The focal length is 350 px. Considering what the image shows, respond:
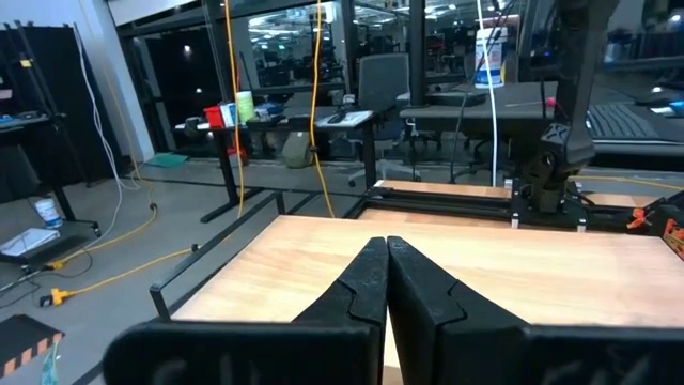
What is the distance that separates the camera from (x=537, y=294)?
0.268m

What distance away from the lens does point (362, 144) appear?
2504 millimetres

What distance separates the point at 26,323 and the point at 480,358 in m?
2.692

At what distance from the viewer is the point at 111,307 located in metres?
2.021

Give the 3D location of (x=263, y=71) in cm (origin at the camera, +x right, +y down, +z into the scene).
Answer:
(-99.7, -151.8, 420.2)

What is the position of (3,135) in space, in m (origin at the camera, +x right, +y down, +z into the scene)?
(-2.467, -0.437, 2.475)

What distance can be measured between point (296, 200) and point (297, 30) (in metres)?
1.998

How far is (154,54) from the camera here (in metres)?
4.272

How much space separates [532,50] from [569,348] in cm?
116.2

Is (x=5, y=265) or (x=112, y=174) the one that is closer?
(x=5, y=265)

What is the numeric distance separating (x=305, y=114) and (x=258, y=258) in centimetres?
210.9

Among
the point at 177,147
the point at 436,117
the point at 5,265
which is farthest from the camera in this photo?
the point at 177,147

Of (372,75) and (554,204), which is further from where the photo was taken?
(372,75)

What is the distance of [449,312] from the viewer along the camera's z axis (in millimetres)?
62

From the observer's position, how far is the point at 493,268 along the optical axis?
0.304 m

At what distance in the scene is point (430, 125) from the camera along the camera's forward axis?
110.3 centimetres

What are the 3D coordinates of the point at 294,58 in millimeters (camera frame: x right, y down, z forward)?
(-589, -1592, 3995)

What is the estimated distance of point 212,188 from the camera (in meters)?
3.756

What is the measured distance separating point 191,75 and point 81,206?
6.291ft

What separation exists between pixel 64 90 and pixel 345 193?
3.166m

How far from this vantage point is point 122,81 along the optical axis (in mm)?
4252

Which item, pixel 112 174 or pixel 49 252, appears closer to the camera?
pixel 49 252

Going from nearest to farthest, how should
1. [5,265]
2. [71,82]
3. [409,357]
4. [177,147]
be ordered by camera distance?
[409,357], [5,265], [71,82], [177,147]
